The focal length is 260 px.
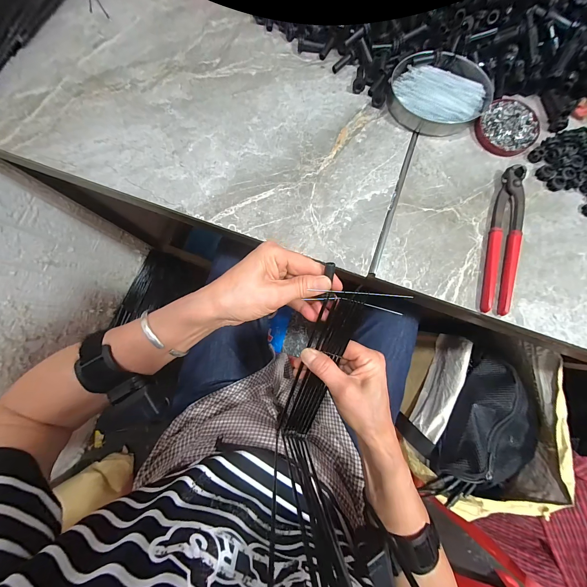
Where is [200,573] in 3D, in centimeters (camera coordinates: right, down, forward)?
(-6.3, 19.1, 17.4)

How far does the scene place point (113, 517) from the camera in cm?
19.5

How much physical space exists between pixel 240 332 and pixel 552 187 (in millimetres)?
514

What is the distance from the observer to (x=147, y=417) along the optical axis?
23.5cm

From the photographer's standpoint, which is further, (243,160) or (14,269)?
(14,269)

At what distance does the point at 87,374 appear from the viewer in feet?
0.765

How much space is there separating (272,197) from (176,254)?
777mm

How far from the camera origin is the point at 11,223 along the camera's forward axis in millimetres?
518

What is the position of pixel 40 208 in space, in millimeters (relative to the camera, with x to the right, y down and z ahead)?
(-555, -186, 560)

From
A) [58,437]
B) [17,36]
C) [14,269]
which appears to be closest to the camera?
[58,437]

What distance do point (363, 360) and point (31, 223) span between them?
0.737 m

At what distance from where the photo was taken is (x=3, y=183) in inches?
18.99

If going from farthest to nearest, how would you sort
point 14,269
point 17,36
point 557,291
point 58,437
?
point 14,269 > point 17,36 > point 557,291 > point 58,437

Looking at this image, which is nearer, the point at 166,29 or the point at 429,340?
the point at 166,29

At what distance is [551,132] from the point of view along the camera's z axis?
14.30 inches

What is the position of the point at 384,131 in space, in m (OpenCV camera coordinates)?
(0.131, -0.232, 0.365)

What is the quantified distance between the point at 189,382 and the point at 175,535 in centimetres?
26.8

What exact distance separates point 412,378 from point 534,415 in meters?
0.231

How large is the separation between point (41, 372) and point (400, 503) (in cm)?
38.2

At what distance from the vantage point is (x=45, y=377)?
248mm

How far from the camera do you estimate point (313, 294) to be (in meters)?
0.253

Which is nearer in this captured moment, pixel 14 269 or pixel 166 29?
pixel 166 29

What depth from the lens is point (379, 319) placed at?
45.0cm
